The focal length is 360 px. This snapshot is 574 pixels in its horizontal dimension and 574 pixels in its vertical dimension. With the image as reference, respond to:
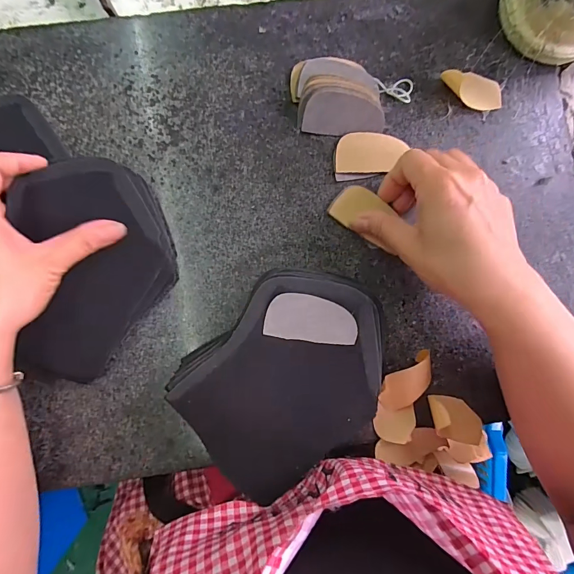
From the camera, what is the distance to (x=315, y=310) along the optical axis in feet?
0.900

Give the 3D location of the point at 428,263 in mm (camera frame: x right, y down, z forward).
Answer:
(101, -17, 258)

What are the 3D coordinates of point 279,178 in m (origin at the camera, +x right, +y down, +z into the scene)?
(-0.007, -0.094, 0.315)

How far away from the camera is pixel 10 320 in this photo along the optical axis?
23.7 centimetres

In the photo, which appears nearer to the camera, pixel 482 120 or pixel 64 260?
pixel 64 260

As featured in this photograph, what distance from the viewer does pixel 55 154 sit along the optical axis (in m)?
0.302

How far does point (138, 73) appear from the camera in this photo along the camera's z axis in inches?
12.32

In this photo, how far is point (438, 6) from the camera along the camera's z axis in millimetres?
333

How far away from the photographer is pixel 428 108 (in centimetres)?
32.9

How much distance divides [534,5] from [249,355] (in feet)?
1.229

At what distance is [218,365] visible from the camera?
0.275m

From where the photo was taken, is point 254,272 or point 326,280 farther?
point 254,272

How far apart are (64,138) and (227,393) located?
251mm

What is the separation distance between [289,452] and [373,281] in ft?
0.509

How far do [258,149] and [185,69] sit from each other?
94 millimetres

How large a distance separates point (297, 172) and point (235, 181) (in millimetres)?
55

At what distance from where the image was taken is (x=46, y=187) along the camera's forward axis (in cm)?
28.8

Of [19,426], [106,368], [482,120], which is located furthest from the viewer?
[482,120]

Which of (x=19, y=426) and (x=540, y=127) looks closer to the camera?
(x=19, y=426)

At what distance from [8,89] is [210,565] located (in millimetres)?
389

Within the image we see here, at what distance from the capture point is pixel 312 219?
31.6 cm

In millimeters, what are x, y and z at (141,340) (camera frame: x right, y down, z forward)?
(-120, 44, 299)

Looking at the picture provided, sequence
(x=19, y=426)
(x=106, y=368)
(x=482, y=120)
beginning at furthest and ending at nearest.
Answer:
(x=482, y=120), (x=106, y=368), (x=19, y=426)
